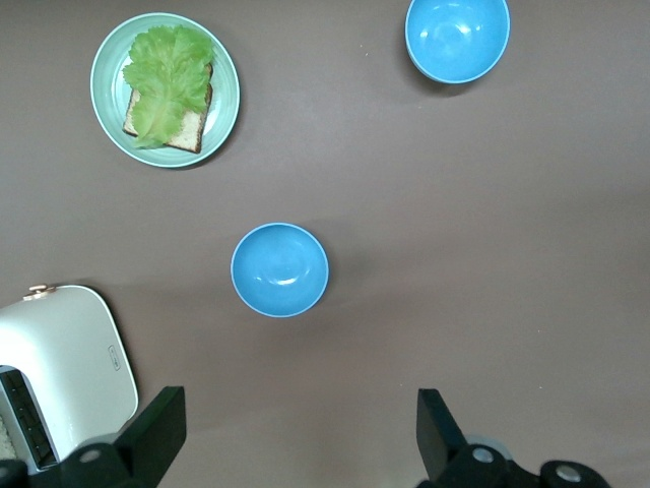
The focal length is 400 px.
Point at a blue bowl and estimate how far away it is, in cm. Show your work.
Pixel: (278, 266)
Edges: (231, 269), (328, 269)
Size in pixels = 328 - 231 = 97 px
Physical size ≈ 13.7 cm
Depth = focal length * physical size / size in pixels = 400 * 13.7 / 97 = 56.5 cm
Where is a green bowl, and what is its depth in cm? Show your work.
Pixel: (109, 88)
Edges: (90, 90), (239, 90)
Size in pixels = 239 - 90 = 149 px
Physical size ≈ 20.0 cm
Depth = focal length * physical size / size in pixels = 400 * 20.0 / 149 = 53.7 cm
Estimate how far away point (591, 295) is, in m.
0.620
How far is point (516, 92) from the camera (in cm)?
56.7
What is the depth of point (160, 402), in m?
0.134
